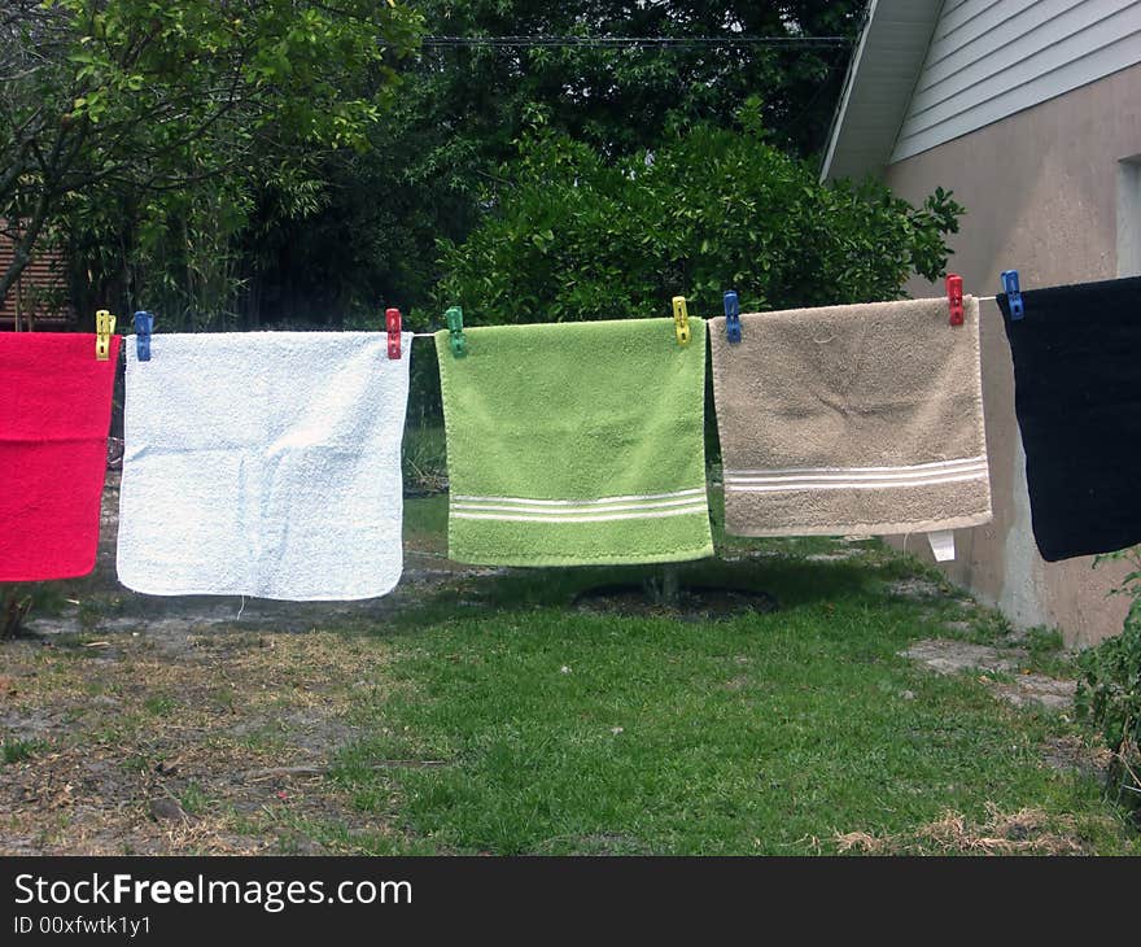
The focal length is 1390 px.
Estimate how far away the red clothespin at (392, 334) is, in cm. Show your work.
Edge pixels: (394, 307), (393, 360)
Physical span ≈ 20.4 cm
Apparent span = √((394 − 393)² + (360 − 307)²) = 53 px
Distance = focal length × physical span ÷ apparent span = 1390 × 20.4 ÷ 53 = 535.0 cm
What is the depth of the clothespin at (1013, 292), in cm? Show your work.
Edge pixels: (1008, 270), (1016, 320)
Physical span ≈ 17.0 cm
Apparent span = √((1016 − 1008)² + (320 − 270)²) = 51 px
Distance = focal length × physical span ÷ apparent span = 1390 × 17.0 ÷ 51 = 463.3 cm
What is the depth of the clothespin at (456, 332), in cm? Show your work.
Edge pixels: (452, 306), (459, 357)
Physical span ≈ 20.8 cm
Apparent span = √((459 − 452)² + (357 − 306)²) = 51 px
Distance = focal length × physical span ÷ apparent span = 1390 × 20.8 ÷ 51 = 566.9 cm
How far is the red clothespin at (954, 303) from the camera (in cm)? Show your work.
Edge pixels: (953, 273), (957, 326)
Physical span ≈ 19.8 cm
Apparent span = √((957 − 953)² + (326 − 273)²) = 53 px
Distance = focal length × physical span ÷ apparent span = 1390 × 19.8 ÷ 53 = 519.3 cm
